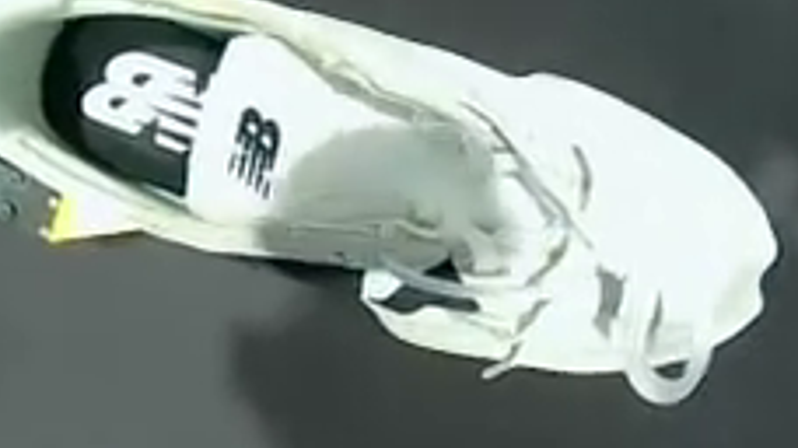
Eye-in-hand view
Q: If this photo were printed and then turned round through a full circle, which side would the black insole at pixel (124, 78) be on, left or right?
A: left
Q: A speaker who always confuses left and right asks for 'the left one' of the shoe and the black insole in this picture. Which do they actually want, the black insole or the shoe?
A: the shoe
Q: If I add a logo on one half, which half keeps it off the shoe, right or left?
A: left
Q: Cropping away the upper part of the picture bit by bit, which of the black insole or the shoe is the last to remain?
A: the shoe
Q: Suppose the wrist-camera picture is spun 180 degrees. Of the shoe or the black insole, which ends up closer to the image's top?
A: the shoe
